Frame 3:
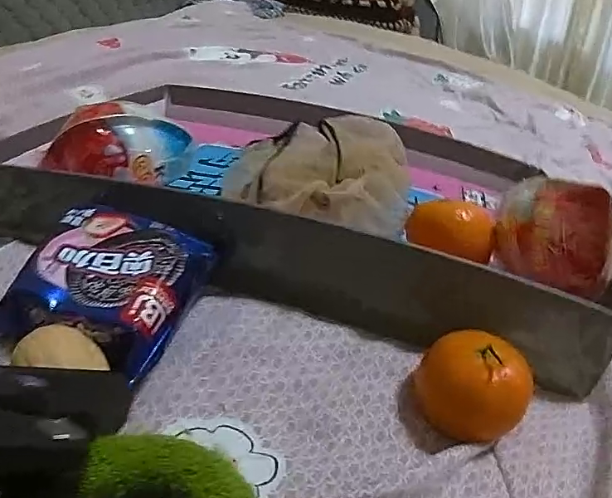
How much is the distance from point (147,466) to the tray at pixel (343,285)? Around 10.0 cm.
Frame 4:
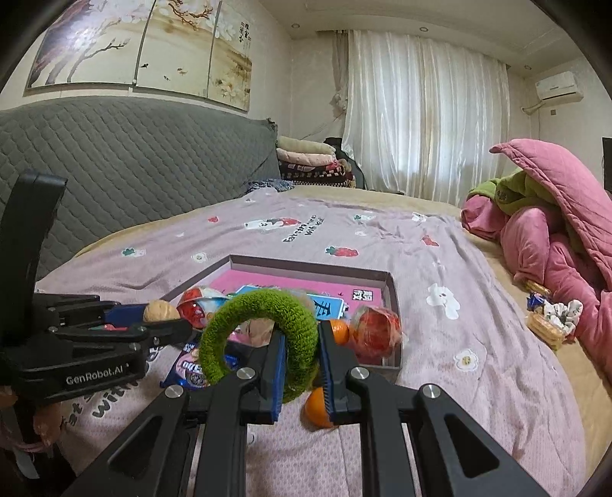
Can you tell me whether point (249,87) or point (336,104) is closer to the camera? Point (249,87), it seems.
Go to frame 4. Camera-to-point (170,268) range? About 42.1 cm from the camera.
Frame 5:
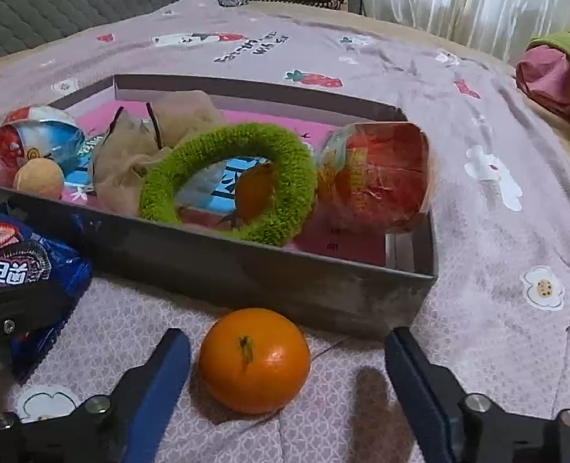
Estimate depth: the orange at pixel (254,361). I'd estimate 9.9 cm.
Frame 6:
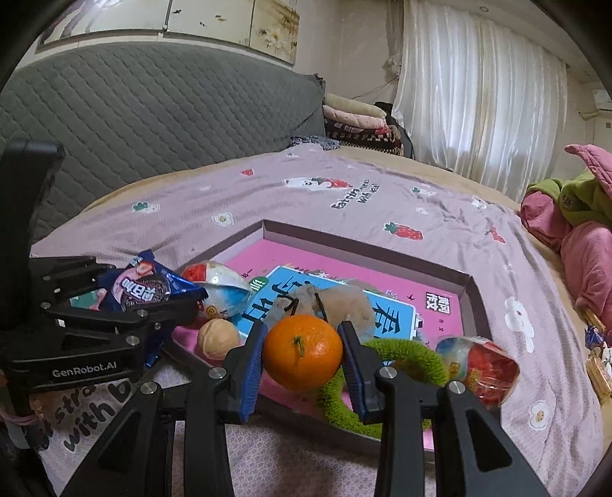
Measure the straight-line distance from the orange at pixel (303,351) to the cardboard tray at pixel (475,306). 22.4 cm
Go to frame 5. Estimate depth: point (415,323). The depth is 13.8 cm.
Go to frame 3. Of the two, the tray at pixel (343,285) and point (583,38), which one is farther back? Point (583,38) is the farther one.
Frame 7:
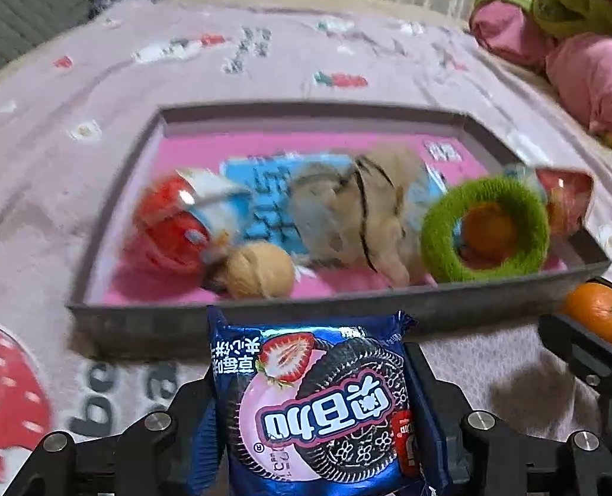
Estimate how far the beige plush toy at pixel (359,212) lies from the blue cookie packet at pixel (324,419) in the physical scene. It comes to 11.1 cm.
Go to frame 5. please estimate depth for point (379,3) Roughly 212.2 cm from the viewpoint.
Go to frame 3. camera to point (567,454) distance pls Somewhere near 14.6 cm.
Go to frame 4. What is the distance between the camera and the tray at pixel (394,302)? Somewhere near 29.5 cm.
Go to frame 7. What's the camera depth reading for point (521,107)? It's 46.5 cm away.
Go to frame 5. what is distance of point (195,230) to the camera Approximately 12.3 cm.
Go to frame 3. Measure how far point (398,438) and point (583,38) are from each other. It comes to 289.6 cm.
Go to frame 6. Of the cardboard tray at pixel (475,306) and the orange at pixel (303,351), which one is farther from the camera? The cardboard tray is the more distant one.
